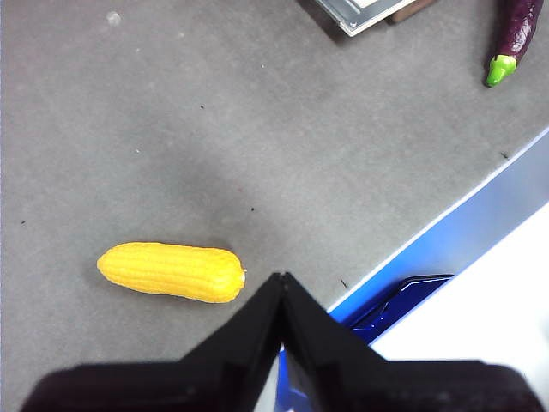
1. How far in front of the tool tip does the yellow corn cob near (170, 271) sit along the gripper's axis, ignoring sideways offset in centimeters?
18.8cm
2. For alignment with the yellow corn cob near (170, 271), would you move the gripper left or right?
left
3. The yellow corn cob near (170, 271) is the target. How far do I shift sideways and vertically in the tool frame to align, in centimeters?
left 9.6cm, down 9.8cm
